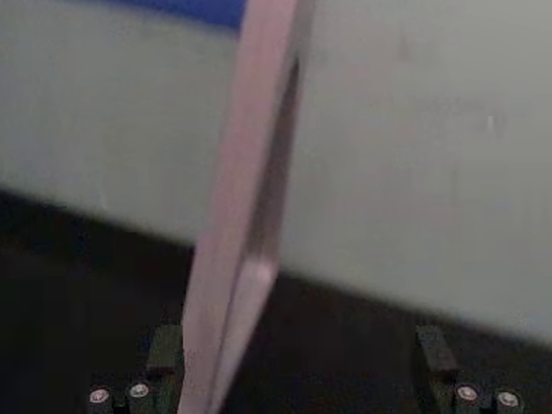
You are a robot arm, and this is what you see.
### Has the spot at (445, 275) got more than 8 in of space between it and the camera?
yes

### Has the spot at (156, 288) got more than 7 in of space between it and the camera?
yes

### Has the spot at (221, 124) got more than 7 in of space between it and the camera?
yes

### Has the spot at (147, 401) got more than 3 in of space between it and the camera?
yes

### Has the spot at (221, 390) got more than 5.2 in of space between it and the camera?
yes

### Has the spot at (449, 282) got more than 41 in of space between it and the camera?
no

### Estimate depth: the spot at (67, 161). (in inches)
Looks like 18.0 in.

